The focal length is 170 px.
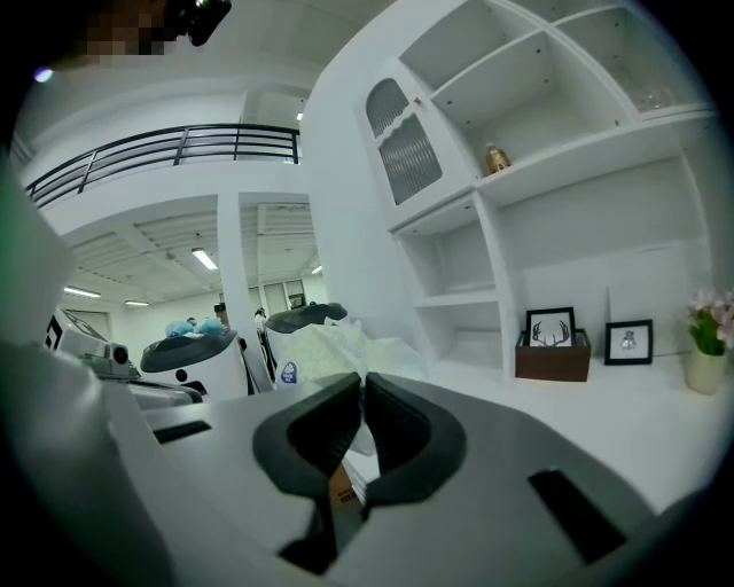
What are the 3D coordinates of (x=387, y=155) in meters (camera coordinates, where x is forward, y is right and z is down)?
(0.493, 0.064, -0.457)

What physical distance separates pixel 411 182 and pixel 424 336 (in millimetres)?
487

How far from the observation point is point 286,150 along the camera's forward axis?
1.946m

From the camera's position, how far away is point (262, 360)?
4.571 ft

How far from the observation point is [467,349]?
60.1 cm

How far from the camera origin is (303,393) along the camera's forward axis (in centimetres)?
7.6

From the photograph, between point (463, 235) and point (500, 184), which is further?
point (463, 235)

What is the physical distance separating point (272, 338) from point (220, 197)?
5.135 feet

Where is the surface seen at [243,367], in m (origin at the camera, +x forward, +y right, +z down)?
(0.799, -0.690, 0.424)

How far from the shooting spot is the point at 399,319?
984mm

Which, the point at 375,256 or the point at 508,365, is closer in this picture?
the point at 508,365

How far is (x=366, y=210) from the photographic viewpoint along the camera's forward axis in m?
1.052

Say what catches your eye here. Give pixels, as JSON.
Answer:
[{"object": "crinkled pack", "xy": [327, 350]}]

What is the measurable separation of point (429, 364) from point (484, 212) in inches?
19.54

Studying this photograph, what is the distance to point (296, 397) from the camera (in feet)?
0.239

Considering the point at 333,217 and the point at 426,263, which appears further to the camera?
the point at 333,217

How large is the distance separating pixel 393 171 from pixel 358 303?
97.7cm

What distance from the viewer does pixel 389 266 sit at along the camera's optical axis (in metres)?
0.978
